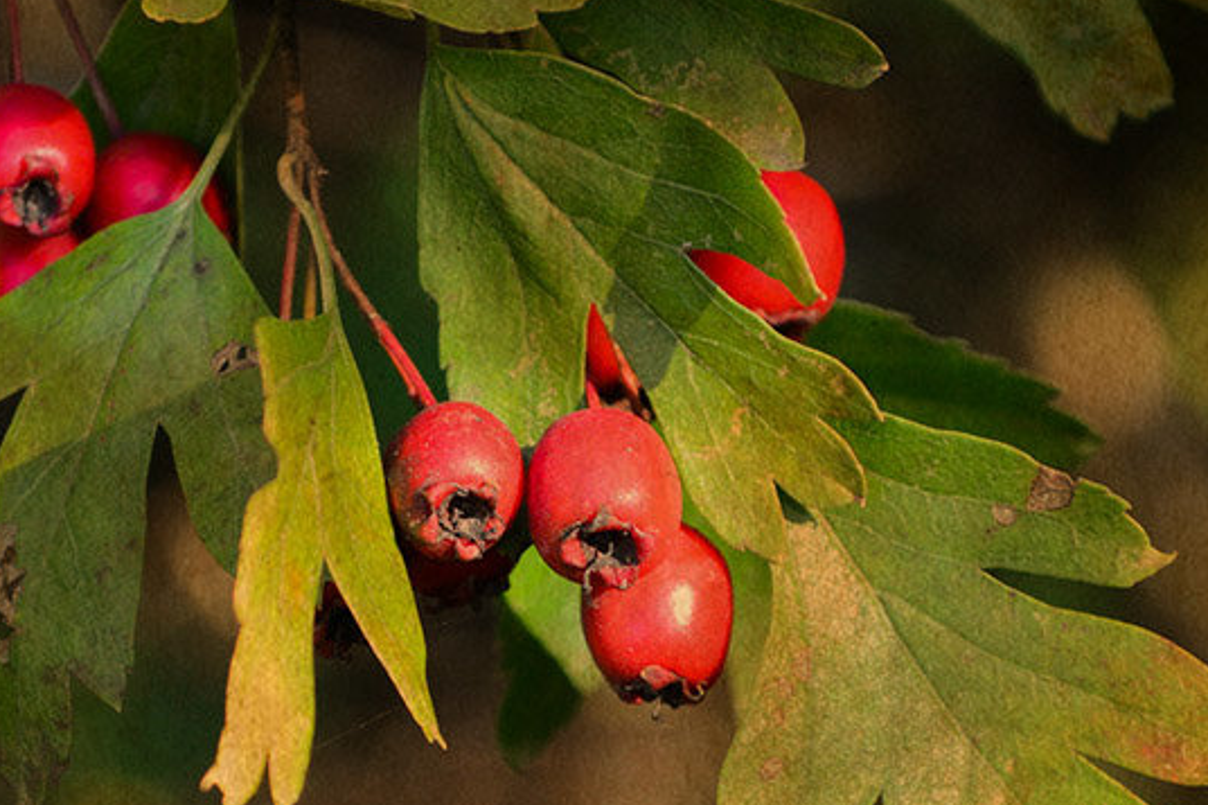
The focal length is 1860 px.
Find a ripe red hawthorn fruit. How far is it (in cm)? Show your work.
Pixel: (602, 494)
Edge pixels: (600, 582), (602, 407)
Span in the image = √((602 - 600)² + (582 - 407)²) = 175 px
Real span ≈ 1.1 cm
Distance from the camera = focal length · real span / span in the image = 1860 · 1.1 / 175 = 11.7 cm
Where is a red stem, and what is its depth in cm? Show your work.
Pixel: (382, 325)
Edge pixels: (312, 192), (429, 407)
Span in the image = √((429 - 312)² + (407 - 192)²) = 245 px
Real span ≈ 1.6 cm
Distance from the camera = focal length · real span / span in the image = 1860 · 1.6 / 245 = 12.1 cm
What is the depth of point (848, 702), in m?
0.128
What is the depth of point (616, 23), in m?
0.121
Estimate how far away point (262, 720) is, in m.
0.102
